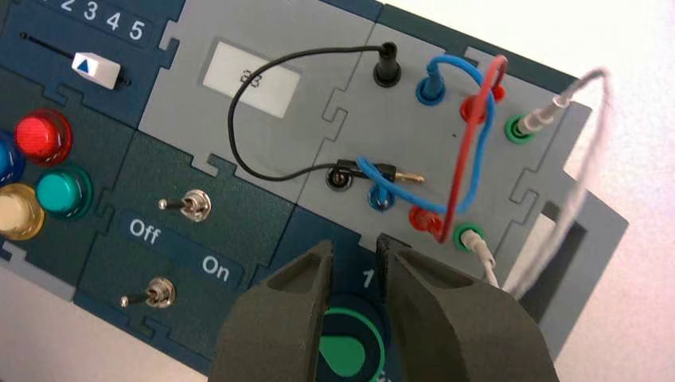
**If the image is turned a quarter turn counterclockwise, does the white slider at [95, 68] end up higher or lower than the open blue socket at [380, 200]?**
Lower.

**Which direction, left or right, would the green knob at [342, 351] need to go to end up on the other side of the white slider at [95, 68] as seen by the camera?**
Left.

